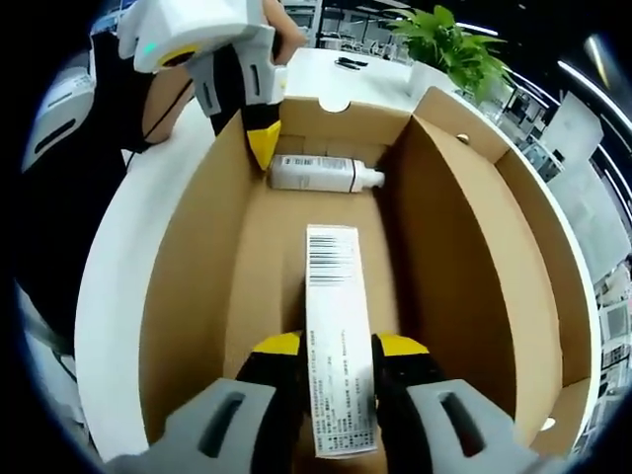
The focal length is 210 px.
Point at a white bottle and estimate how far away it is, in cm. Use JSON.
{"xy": [321, 174], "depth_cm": 18.7}
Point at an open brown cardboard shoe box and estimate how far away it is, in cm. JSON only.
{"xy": [465, 257], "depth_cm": 10.6}
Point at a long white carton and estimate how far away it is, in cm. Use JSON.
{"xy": [334, 327], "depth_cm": 8.4}
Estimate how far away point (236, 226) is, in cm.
15.6
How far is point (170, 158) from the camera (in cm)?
22.0
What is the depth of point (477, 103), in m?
0.368
